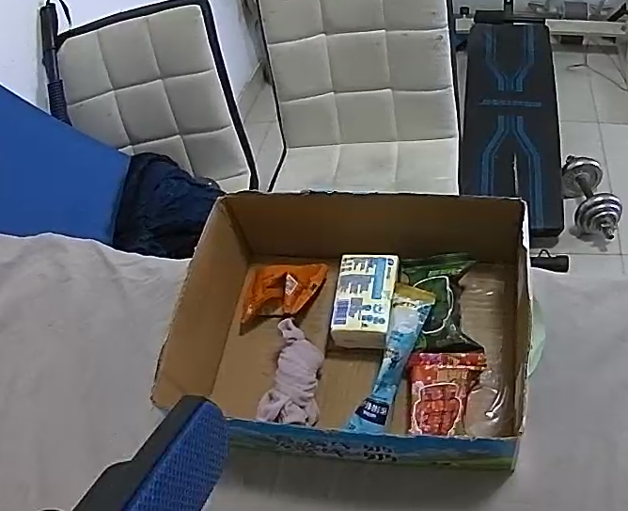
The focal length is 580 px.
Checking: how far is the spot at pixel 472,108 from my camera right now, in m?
Roughly 1.591m.
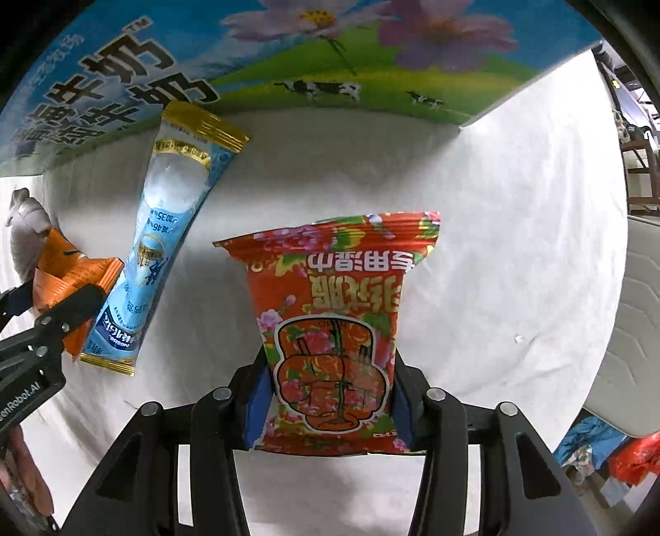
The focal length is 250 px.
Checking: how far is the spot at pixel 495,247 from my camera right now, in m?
Roughly 0.107m.
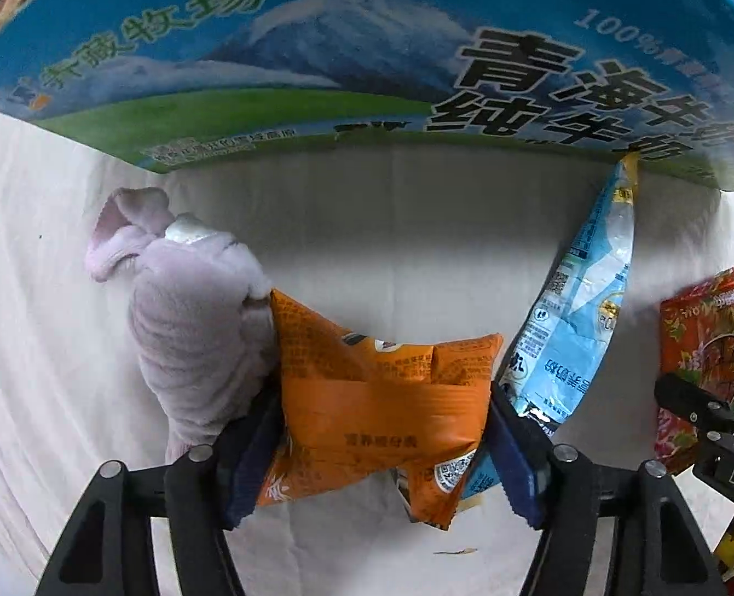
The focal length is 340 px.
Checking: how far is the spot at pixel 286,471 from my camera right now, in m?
Roughly 0.089m.
